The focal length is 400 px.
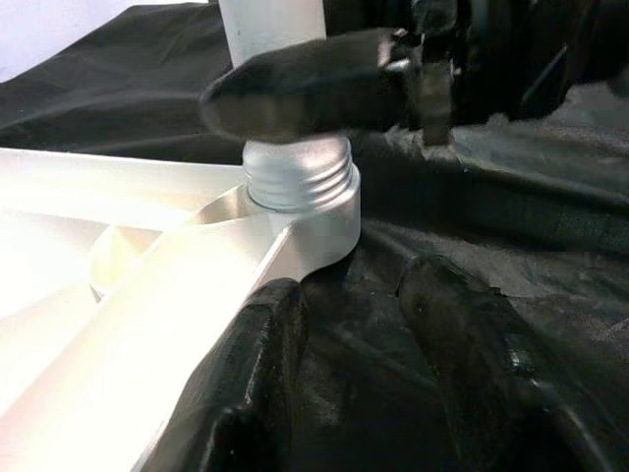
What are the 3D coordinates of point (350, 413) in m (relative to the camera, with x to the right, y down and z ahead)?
(0.013, 0.071, 0.160)

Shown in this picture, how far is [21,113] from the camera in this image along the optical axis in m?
0.386

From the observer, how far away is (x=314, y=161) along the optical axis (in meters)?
0.164

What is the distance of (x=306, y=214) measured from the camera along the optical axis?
17.7 centimetres

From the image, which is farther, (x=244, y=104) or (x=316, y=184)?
(x=316, y=184)

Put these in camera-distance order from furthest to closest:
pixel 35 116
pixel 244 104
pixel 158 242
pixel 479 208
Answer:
pixel 35 116, pixel 479 208, pixel 158 242, pixel 244 104

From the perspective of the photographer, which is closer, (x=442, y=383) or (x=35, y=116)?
(x=442, y=383)

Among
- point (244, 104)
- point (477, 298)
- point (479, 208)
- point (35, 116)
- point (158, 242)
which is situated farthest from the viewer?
point (35, 116)

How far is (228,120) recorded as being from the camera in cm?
11.8

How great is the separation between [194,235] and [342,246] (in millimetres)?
71

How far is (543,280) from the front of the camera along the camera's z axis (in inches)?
7.34

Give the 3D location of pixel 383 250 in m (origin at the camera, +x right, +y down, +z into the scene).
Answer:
(0.034, 0.008, 0.212)

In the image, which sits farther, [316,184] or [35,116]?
[35,116]

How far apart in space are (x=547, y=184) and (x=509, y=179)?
0.020 metres

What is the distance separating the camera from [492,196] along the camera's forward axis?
0.739 feet

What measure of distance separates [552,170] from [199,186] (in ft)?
0.656

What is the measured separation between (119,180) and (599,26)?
0.228 meters

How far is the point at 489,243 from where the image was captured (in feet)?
0.676

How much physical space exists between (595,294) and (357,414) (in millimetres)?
118

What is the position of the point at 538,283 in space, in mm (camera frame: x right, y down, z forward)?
(102, 22, 185)

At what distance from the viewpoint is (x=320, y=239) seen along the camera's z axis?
18.9cm

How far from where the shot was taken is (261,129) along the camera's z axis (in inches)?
4.50

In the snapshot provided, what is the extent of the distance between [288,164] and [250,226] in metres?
0.035
